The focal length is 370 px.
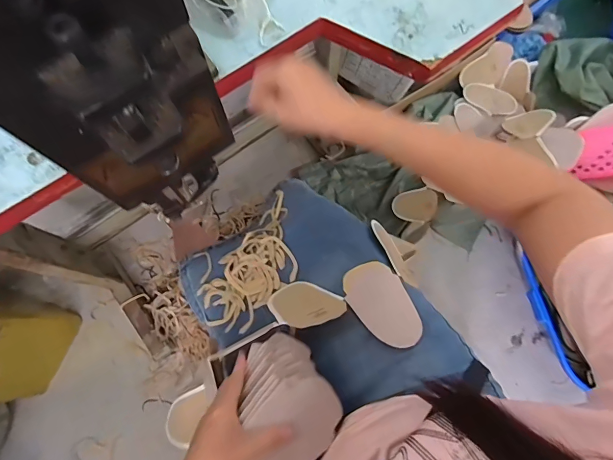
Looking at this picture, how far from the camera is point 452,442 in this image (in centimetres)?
26.8

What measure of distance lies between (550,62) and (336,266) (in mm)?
1044

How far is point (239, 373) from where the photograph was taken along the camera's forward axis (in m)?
0.451

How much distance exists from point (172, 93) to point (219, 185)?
3.591 feet

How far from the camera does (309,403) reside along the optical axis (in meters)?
0.415

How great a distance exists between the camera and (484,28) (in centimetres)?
49.7

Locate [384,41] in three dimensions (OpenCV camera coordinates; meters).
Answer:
(0.103, -0.249, 0.495)

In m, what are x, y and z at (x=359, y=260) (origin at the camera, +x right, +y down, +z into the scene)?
(0.083, 0.048, 0.588)

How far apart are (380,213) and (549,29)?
943 mm

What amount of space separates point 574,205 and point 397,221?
2.489 feet

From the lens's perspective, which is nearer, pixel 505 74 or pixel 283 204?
pixel 283 204

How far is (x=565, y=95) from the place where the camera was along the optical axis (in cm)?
113.5

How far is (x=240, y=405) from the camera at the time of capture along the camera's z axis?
1.377 ft

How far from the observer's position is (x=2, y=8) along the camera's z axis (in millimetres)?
95

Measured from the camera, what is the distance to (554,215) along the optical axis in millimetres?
341

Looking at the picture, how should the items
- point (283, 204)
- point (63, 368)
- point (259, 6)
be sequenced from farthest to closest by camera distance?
point (63, 368)
point (283, 204)
point (259, 6)

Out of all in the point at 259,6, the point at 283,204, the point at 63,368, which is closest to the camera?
the point at 259,6

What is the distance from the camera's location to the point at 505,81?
114.3 centimetres

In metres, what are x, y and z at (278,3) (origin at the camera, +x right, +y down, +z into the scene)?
(-0.038, -0.308, 0.510)

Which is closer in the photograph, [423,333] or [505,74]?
[423,333]

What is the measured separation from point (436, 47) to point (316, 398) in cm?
46.4

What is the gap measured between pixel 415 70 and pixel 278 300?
37.0 centimetres
